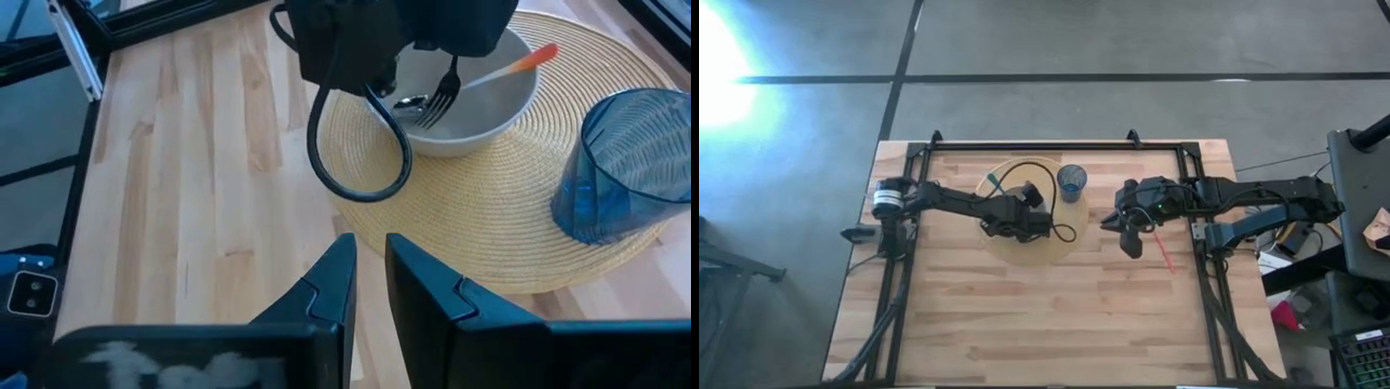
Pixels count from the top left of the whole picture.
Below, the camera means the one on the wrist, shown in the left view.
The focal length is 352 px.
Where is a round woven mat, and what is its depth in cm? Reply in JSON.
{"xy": [433, 226], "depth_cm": 34.3}
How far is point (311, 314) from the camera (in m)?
0.060
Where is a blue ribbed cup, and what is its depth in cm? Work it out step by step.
Pixel: (633, 162)
Opposite edges: (620, 92), (620, 239)
Apparent size = 239 - 92 = 147 px
Physical size ≈ 11.3 cm
Distance = focal length * physical size / apparent size = 352 * 11.3 / 147 = 27.1 cm
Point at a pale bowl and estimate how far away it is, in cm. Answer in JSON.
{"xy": [481, 102], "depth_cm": 39.7}
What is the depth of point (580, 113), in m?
0.369
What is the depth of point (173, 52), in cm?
56.0
